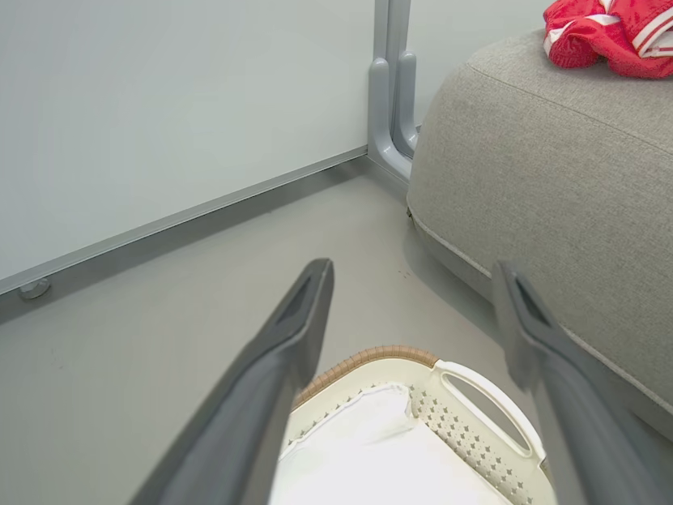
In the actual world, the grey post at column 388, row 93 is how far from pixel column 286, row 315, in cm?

75.9cm.

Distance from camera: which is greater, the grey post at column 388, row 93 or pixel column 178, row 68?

The grey post at column 388, row 93.

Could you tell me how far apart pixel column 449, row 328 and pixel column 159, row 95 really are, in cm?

52.2cm.

